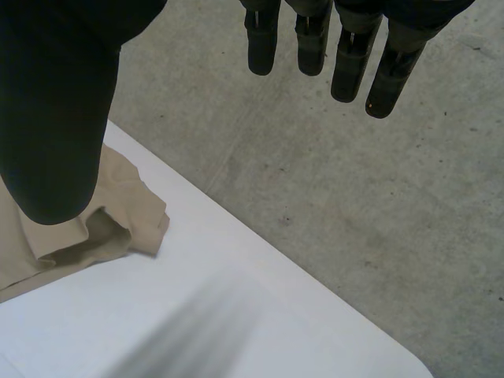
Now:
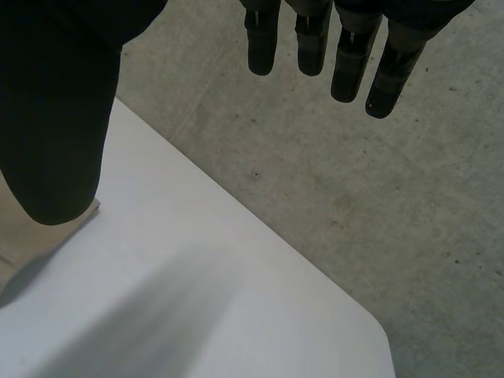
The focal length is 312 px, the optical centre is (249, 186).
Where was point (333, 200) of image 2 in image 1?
[365, 241]
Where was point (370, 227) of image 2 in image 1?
[405, 267]
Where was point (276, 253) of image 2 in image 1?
[312, 296]
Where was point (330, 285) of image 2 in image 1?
[369, 326]
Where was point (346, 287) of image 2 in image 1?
[386, 328]
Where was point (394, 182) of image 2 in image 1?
[424, 221]
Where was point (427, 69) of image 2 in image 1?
[445, 113]
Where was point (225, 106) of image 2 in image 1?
[255, 158]
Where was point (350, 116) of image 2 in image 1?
[375, 160]
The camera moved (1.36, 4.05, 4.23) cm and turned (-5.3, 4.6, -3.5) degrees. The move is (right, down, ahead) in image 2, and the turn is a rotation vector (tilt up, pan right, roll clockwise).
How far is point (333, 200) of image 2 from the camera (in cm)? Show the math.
Same point in image 1: (365, 241)
Lens distortion: small
Without the rotation = (365, 241) rotated by (5.3, -4.6, 3.5) degrees = (333, 217)
Shift in y = 217 - 200 = 17 px
Pixels from centre = 217 - 186 = 31 px
Depth = (focal length * move down - pixels from centre * move ahead) / shift = (312 * 4.05 - 31 * 4.23) / 17 = (1263.6 - 131.13) / 17 = 1132.47 / 17 = 66.6 cm
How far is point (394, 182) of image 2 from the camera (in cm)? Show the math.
Same point in image 1: (424, 221)
Lens distortion: small
Without the rotation = (424, 221) rotated by (5.3, -4.6, 3.5) degrees = (390, 201)
Shift in y = 201 - 182 = 19 px
Pixels from centre = 201 - 186 = 15 px
Depth = (focal length * move down - pixels from centre * move ahead) / shift = (312 * 4.05 - 15 * 4.23) / 19 = (1263.6 - 63.45) / 19 = 1200.15 / 19 = 63.2 cm
